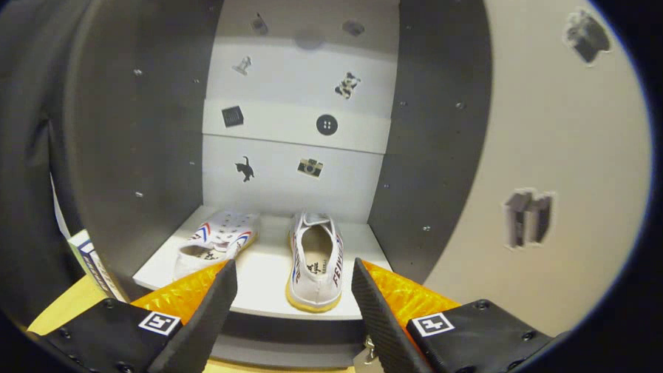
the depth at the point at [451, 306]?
9.0cm.
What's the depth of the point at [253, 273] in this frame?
Close to 29.0cm.
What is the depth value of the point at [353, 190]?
It's roughly 47.8cm from the lens.
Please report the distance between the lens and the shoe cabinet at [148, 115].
The depth is 21.1cm.
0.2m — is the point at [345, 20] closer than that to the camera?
No.
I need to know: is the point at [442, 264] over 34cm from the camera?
No.
